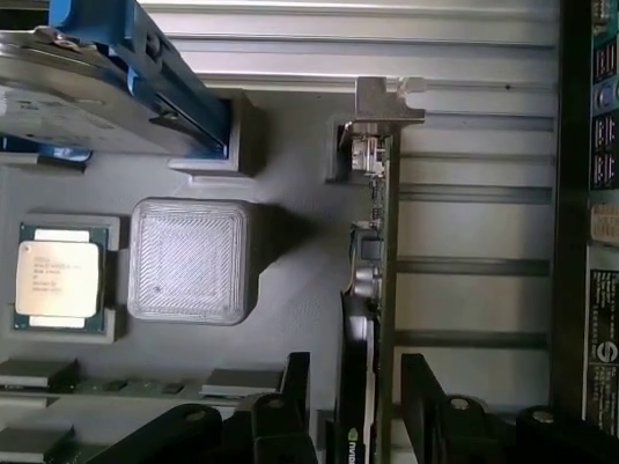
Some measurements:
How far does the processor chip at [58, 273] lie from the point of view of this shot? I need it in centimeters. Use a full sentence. Along the camera's viewing axis, the processor chip at [58, 273] is 23.1 cm out.
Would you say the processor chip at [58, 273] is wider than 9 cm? No.
